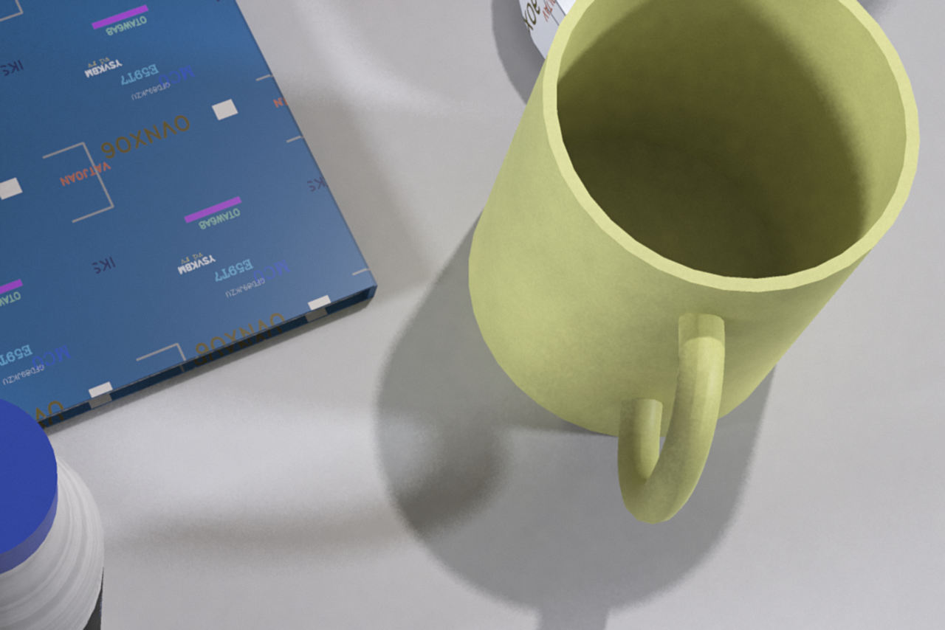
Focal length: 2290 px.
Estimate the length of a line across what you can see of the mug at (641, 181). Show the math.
Real size ≈ 8.1 cm
Endpoints: (529, 98), (818, 313)
Size in the image = √((818 − 529)² + (313 − 98)²) = 360 px
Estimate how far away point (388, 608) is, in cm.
55.4
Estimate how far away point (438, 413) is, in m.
0.57
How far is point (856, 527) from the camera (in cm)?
58.1
